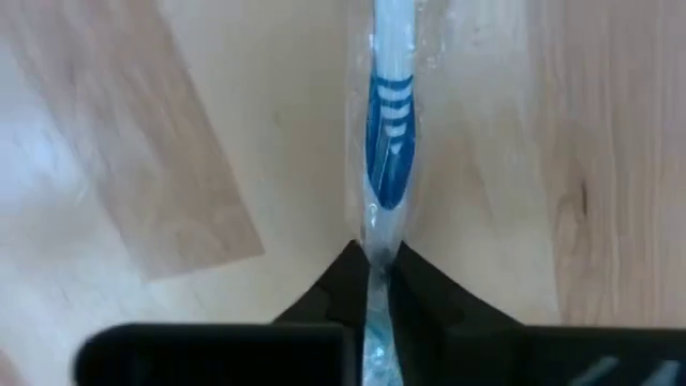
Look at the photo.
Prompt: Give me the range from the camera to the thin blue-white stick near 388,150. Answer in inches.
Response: Roughly 3.6 in from the viewpoint.

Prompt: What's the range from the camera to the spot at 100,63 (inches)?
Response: I'd say 3.6 in.

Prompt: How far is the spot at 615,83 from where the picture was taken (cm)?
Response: Somewhere near 8.5 cm.

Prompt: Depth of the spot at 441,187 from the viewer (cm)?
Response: 9.7 cm.

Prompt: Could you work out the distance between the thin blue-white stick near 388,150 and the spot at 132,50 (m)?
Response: roughly 0.072 m

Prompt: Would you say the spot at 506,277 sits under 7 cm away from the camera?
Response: No

